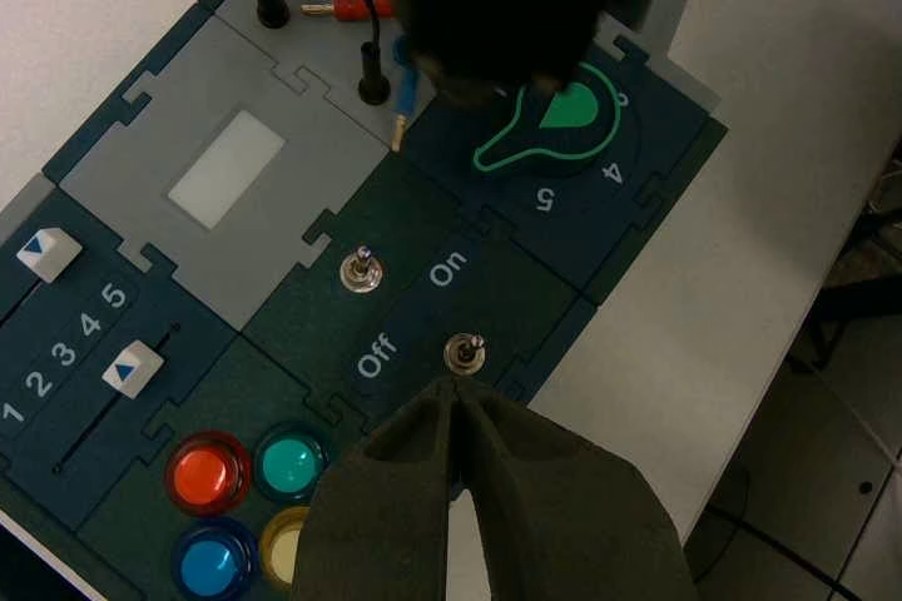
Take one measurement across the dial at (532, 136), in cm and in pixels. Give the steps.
Physical size: about 6.1 cm
Opposite edges: (474, 161), (619, 101)
Size in the image = sqrt((619 - 474)^2 + (161 - 101)^2) = 157 px
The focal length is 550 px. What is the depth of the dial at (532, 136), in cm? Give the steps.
Distance = focal length * physical size / size in the image = 550 * 6.1 / 157 = 21.4 cm
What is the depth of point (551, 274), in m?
0.226
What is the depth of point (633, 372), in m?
0.303
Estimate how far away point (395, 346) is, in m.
0.222
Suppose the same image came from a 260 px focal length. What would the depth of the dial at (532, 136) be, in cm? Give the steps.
Distance = focal length * physical size / size in the image = 260 * 6.1 / 157 = 10.1 cm
